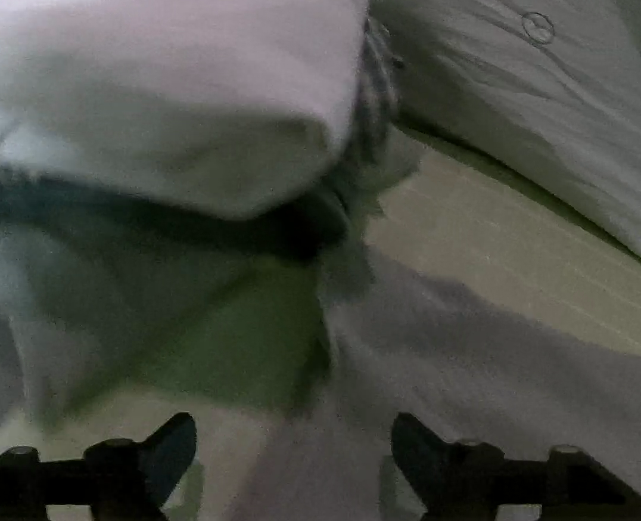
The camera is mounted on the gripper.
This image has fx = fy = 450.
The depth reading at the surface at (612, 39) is 11 inches.
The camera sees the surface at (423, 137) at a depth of 16 inches.
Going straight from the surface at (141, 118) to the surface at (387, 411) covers 6 inches.
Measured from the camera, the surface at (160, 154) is 5 inches away.
